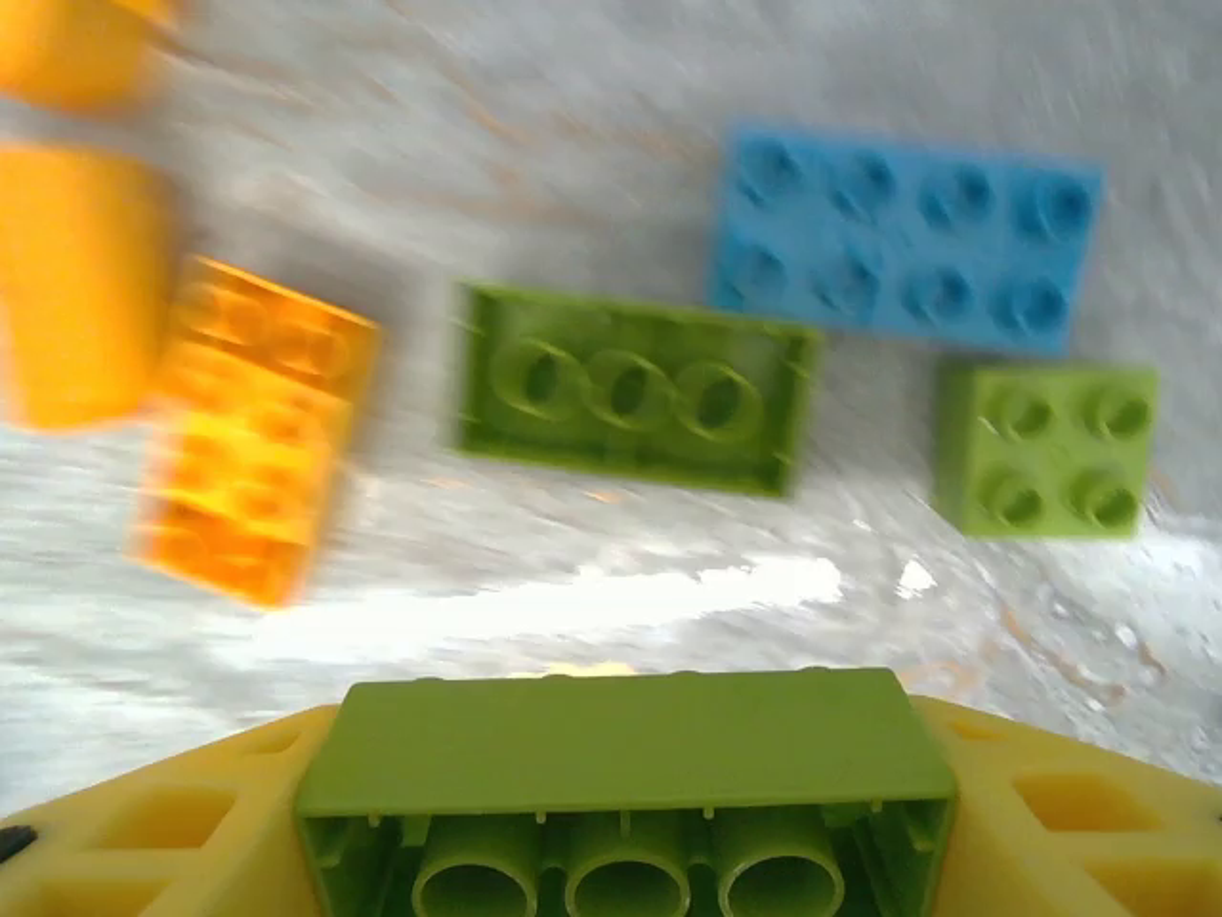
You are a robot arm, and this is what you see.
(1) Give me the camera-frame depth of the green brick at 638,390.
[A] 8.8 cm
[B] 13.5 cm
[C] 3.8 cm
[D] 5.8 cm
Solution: B
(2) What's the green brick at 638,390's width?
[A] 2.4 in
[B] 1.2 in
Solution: B
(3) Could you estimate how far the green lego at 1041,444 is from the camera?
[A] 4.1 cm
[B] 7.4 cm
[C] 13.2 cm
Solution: C
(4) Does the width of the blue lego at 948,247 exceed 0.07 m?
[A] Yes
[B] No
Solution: B
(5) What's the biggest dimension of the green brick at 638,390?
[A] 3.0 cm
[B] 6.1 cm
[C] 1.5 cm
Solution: B
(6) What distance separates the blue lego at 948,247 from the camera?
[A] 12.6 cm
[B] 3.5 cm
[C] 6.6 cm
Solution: A
